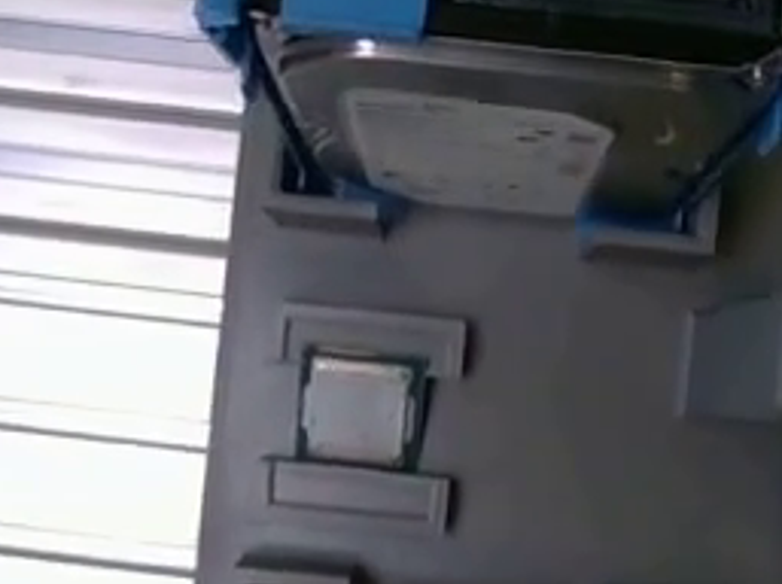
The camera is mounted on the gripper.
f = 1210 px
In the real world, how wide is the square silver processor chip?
about 3.5 cm
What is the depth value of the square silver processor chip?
about 35.5 cm
